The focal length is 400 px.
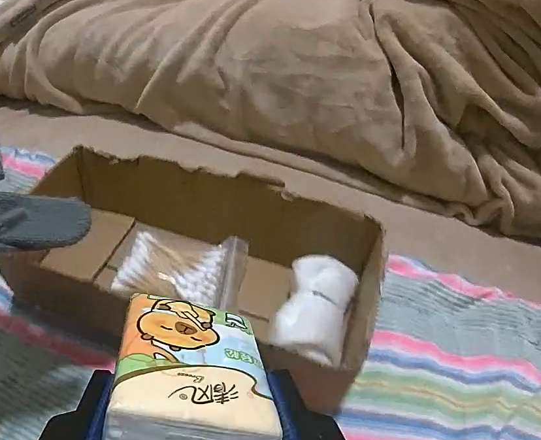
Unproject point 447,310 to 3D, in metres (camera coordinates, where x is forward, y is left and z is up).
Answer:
(0.310, -0.151, -0.069)

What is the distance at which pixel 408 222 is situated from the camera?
41.4 cm

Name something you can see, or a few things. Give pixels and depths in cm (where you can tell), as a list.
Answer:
- heaped beige blanket [295,43]: 41.9 cm
- box [367,296]
- white cloth roll [314,304]: 23.9 cm

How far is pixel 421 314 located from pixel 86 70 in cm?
45.1

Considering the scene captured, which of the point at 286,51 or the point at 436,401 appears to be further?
the point at 286,51

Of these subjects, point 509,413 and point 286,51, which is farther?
point 286,51

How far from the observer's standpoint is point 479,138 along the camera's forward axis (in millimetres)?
398

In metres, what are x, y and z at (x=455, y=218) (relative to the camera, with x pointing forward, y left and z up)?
(0.440, -0.219, 0.009)

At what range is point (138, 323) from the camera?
116 millimetres

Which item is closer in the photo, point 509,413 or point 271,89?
point 509,413

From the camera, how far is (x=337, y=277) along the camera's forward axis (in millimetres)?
261

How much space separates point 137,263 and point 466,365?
0.836 feet

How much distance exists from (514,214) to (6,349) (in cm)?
49.8

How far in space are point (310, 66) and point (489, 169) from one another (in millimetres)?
222

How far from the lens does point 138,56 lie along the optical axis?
0.421 meters

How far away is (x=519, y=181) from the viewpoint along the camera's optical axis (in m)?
0.387

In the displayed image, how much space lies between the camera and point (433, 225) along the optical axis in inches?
16.45

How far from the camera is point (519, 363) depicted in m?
0.257
